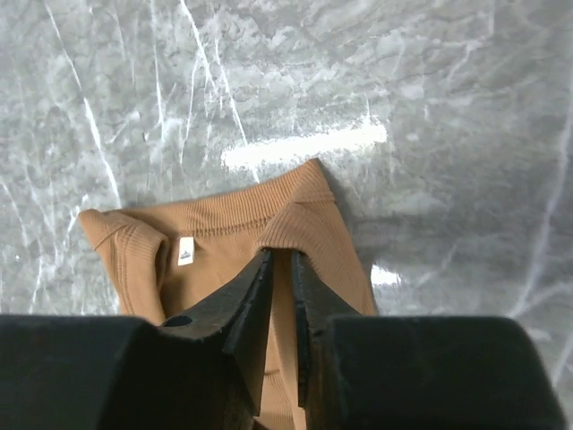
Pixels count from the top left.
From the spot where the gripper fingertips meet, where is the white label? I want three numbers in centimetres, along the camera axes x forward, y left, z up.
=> (5.5, 5.7, 0.2)
